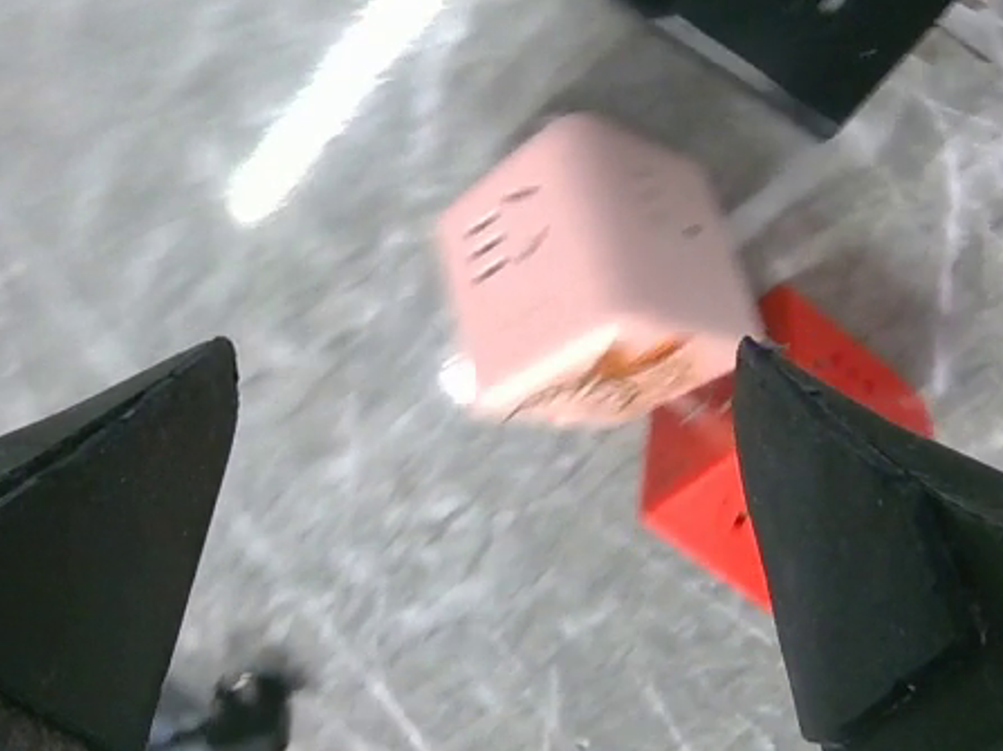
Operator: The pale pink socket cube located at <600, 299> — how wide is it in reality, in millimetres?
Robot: Around 72 mm
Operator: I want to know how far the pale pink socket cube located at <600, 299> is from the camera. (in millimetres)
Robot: Around 186 mm
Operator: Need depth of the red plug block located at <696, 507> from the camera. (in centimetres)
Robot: Around 23.4 cm
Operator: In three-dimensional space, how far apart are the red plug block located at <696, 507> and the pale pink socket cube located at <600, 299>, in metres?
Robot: Around 0.081 m
